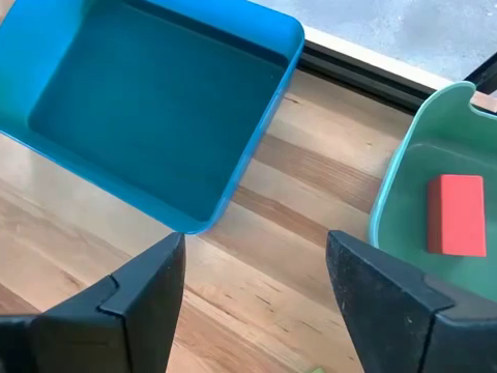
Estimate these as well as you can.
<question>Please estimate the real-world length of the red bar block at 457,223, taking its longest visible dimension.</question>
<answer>about 6.0 cm</answer>
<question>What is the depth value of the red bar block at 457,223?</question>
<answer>about 25.1 cm</answer>
